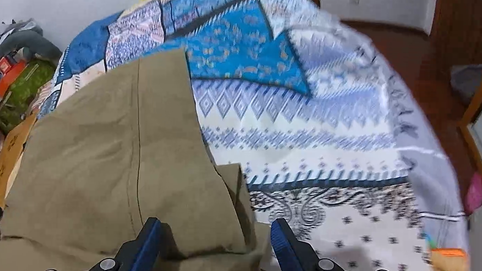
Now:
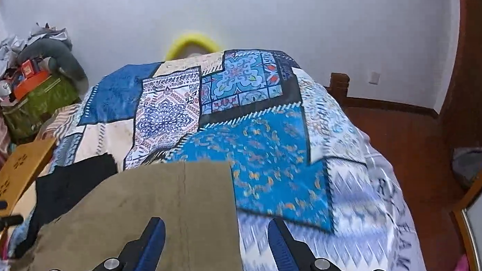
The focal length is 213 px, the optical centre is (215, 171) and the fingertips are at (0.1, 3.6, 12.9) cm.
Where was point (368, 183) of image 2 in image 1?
[338, 43]
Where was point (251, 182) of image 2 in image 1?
[205, 56]
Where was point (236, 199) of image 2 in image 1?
[190, 73]
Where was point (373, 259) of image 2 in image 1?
[367, 121]
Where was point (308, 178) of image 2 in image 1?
[273, 52]
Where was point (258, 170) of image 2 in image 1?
[212, 46]
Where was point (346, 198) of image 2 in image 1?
[317, 61]
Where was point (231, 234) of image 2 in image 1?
[186, 101]
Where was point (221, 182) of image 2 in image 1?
[174, 63]
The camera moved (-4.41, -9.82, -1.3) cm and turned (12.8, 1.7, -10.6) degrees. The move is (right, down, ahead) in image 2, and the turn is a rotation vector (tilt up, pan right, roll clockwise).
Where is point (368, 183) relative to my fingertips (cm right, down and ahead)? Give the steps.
Same point in image 1: (338, 43)
Lens distortion: too large to triangulate
Depth by eye ≈ 24.3 cm
Right of the camera ≈ 21.6 cm
Down from the camera ≈ 1.7 cm
Offset = (right, down, depth) - fingertips = (21.6, 1.7, 24.3) - (0.1, 3.6, 12.9) = (21.5, -1.9, 11.4) cm
Between the fingers? no
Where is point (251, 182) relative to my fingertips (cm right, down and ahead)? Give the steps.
Same point in image 1: (205, 56)
Lens distortion: too large to triangulate
Depth by eye ≈ 26.7 cm
Right of the camera = (x - centre x) × depth / focal length = (251 - 215) × 26.7 / 213 = 4.5 cm
Down from the camera = (y - centre y) × depth / focal length = (182 - 171) × 26.7 / 213 = 1.4 cm
Offset = (right, down, depth) - fingertips = (4.5, 1.4, 26.7) - (0.1, 3.6, 12.9) = (4.4, -2.2, 13.8) cm
Between the fingers? no
